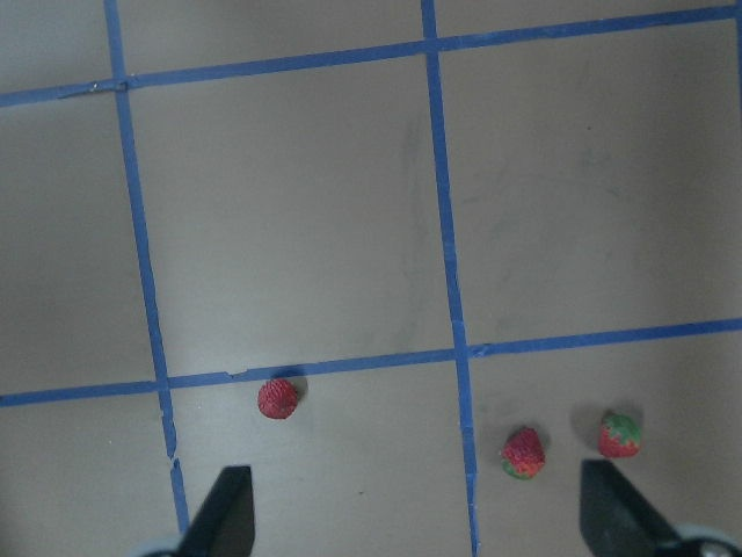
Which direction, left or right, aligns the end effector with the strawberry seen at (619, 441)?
Right.

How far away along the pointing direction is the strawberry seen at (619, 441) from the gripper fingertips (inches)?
9.6 inches.

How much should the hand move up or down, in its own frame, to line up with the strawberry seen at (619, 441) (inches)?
Down by 3.6 inches.

